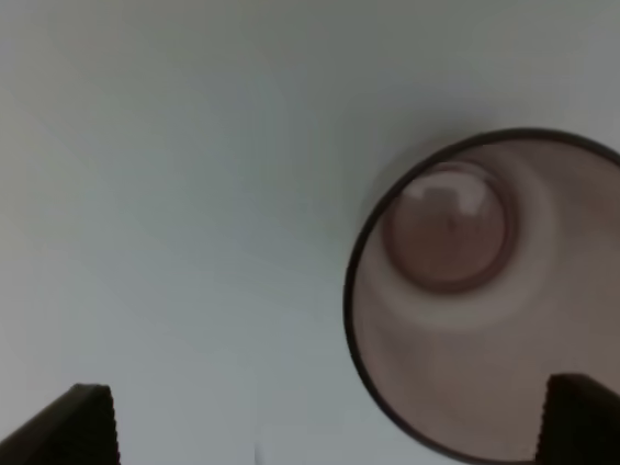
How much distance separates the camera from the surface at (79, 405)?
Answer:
4.2 inches
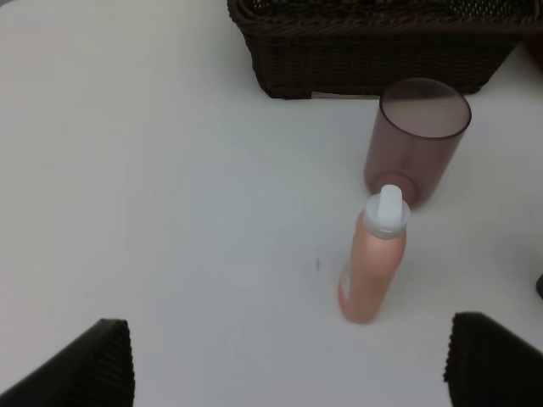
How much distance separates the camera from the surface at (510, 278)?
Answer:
16.8 inches
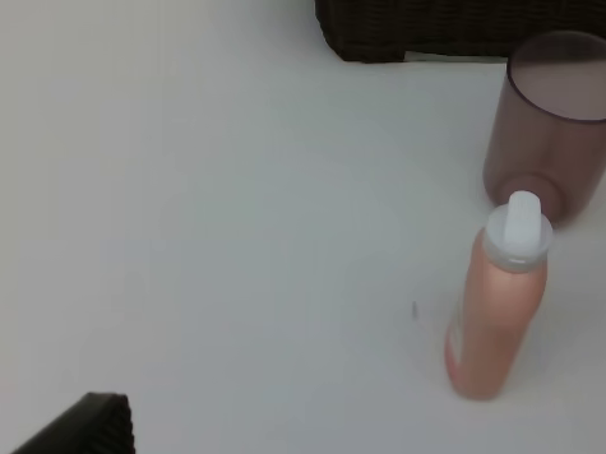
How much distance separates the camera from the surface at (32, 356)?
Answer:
16.1 inches
